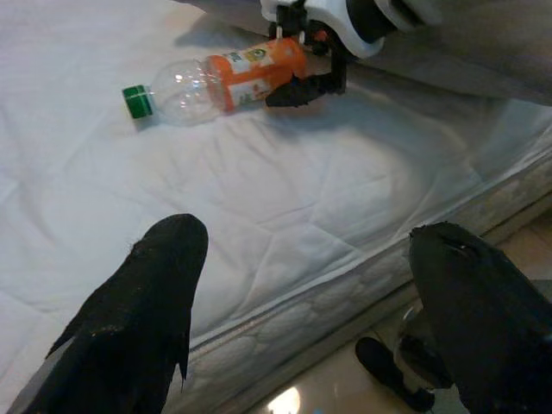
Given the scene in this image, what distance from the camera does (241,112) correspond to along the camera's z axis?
363mm

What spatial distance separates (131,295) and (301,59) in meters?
0.329

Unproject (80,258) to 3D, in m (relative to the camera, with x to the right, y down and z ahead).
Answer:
(-0.159, 0.039, 0.282)

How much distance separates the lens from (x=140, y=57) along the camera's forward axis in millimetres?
408

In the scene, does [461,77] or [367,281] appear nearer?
[461,77]

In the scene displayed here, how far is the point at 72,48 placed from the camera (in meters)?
0.420

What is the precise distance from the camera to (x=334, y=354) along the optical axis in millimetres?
804

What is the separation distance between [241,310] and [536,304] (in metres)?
0.269

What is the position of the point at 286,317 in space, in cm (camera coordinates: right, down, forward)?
(0.9, 11.1, 36.0)

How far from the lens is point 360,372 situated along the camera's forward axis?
0.788m

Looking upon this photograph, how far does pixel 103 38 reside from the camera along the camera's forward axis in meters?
0.430

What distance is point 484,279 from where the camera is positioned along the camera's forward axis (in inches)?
2.72

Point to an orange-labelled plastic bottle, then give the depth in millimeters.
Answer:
(216, 79), 339 millimeters

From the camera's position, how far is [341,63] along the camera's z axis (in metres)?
0.304

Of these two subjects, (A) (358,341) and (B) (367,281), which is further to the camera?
(A) (358,341)

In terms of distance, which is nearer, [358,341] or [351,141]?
[351,141]

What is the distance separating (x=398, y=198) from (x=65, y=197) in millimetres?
310

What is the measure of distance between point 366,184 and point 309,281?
110 mm
